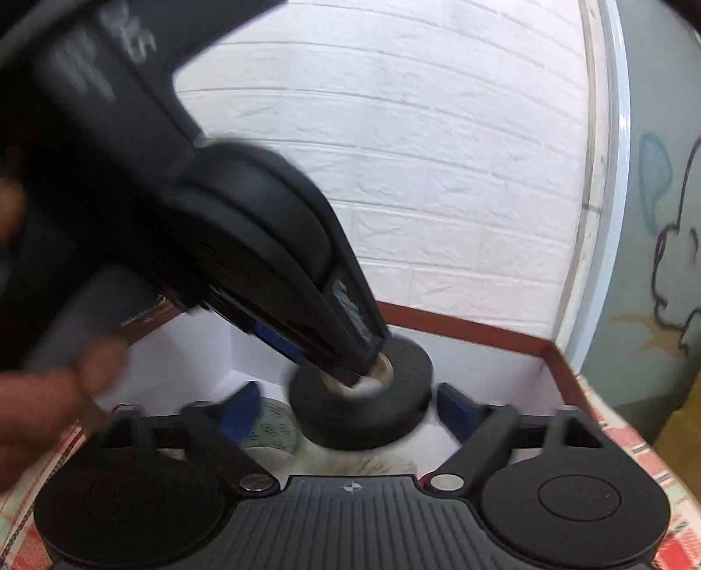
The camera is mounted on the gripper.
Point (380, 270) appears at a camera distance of 0.449 meters.
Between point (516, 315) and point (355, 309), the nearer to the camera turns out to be point (355, 309).
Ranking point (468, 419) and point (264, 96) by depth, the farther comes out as point (264, 96).
